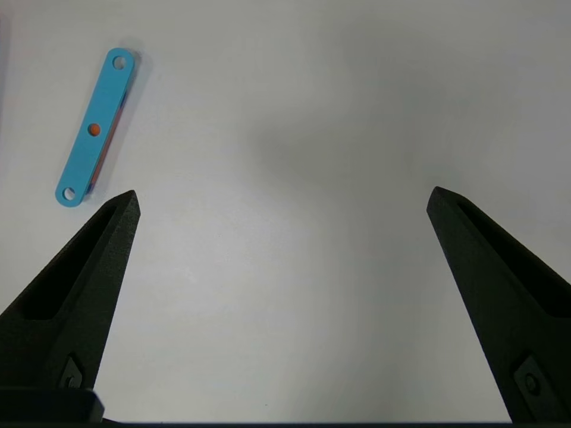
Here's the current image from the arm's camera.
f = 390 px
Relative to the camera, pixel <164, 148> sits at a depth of 281 millimeters.
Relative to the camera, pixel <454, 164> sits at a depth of 290 millimeters.
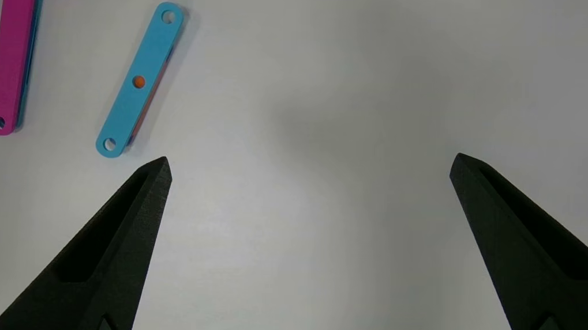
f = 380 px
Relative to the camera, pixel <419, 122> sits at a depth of 285 millimeters.
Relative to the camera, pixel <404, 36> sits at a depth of 282 millimeters.
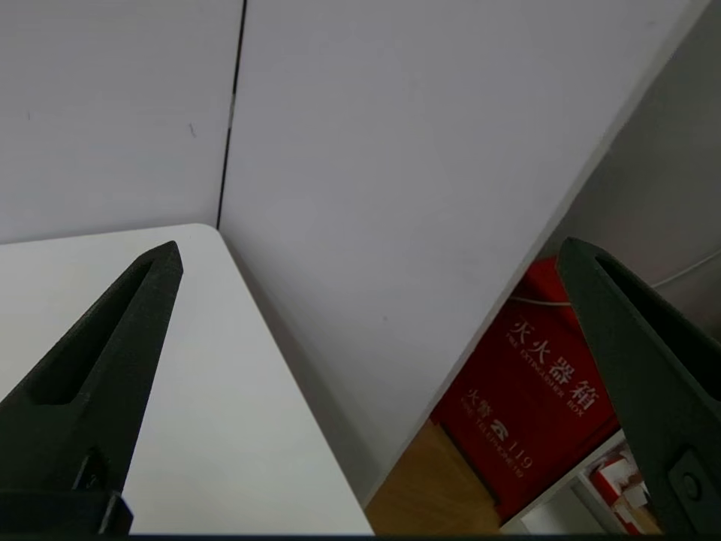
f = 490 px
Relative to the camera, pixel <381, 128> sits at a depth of 430 millimeters.
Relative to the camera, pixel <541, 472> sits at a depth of 1105 millimeters.
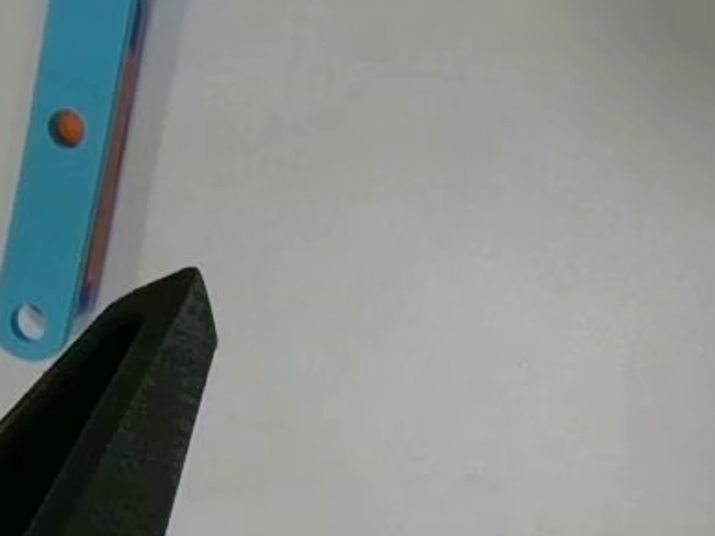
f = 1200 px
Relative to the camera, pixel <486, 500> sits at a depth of 305 millimeters.
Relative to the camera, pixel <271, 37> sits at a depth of 304 millimeters.
